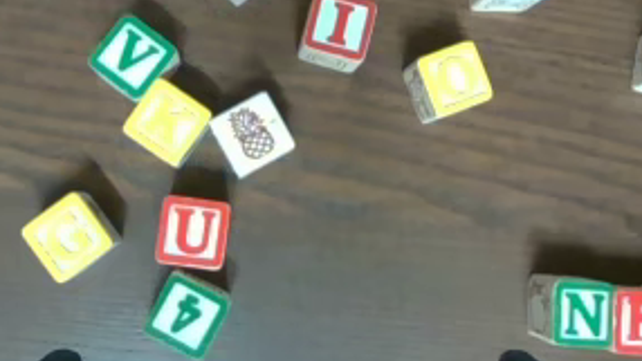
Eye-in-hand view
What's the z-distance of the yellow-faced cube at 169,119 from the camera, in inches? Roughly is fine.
Roughly 13 in.
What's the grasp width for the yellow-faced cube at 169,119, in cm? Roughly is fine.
I'd say 3 cm.
